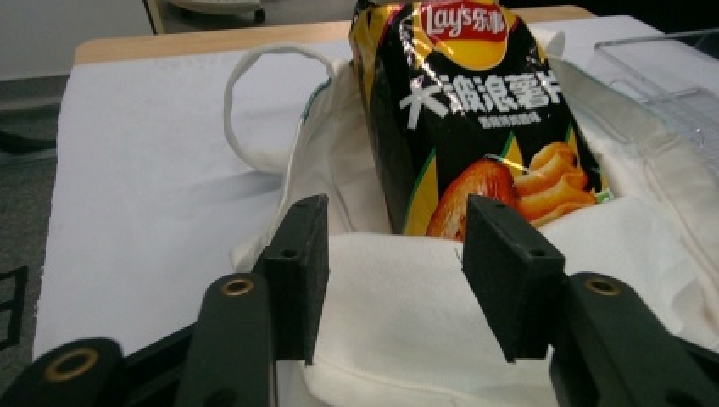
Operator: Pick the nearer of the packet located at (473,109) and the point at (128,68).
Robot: the packet located at (473,109)
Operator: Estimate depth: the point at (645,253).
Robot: 17 cm
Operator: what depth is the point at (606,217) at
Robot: 17 cm
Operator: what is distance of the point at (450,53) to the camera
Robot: 20 cm
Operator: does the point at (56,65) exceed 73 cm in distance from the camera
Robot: yes
